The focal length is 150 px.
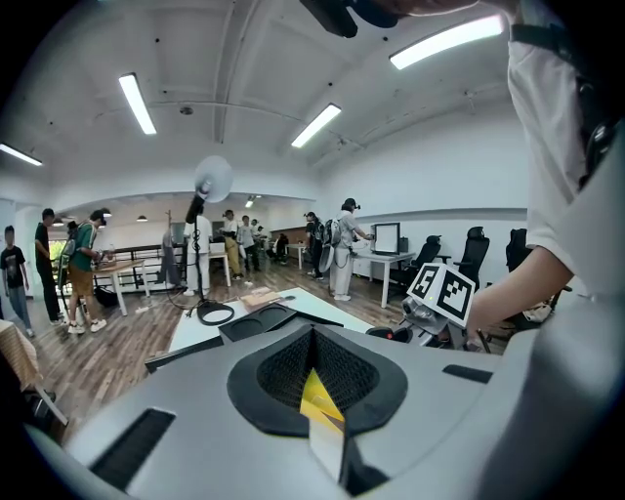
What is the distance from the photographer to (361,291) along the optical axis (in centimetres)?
274.0

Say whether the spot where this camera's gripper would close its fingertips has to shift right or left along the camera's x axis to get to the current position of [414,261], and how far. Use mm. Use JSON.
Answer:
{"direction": "right", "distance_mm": 1705}

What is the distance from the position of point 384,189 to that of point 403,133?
1165 mm

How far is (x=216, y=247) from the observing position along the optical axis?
308.1cm

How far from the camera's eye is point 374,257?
2083mm

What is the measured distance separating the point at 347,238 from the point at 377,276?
4.949ft

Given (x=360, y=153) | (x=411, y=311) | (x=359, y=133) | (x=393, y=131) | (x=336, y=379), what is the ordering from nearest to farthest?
(x=336, y=379) → (x=411, y=311) → (x=393, y=131) → (x=359, y=133) → (x=360, y=153)

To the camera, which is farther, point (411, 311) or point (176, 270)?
point (176, 270)

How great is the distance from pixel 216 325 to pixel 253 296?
22.1 centimetres

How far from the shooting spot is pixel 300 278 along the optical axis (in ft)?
11.986

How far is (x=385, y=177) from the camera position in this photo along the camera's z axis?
2546 millimetres

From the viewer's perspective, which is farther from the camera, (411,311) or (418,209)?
(418,209)

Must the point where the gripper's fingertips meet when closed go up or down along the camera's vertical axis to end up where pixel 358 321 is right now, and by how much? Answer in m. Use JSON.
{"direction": "down", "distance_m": 0.196}

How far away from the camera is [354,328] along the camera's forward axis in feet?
1.484

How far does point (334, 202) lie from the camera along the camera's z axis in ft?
12.407

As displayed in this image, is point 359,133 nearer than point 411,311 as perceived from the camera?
No

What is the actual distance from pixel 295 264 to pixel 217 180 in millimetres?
5077

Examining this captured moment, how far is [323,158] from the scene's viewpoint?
338.4 cm

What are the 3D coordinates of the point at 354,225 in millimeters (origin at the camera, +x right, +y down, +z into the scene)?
(644, -421, 2203)

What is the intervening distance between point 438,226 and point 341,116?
8.519 ft

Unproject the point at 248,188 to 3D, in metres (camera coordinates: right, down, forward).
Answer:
(-1.482, -1.483, 3.134)

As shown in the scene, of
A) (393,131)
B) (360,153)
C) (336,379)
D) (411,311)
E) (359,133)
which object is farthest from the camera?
(360,153)

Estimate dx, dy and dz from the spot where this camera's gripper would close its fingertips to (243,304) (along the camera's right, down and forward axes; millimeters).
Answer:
(-304, 172, 477)

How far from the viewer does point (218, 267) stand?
15.292ft

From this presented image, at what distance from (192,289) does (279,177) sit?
3.250m

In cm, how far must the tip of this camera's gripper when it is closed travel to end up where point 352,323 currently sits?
44.3

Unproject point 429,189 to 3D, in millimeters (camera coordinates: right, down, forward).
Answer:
(1927, -1031, 1951)
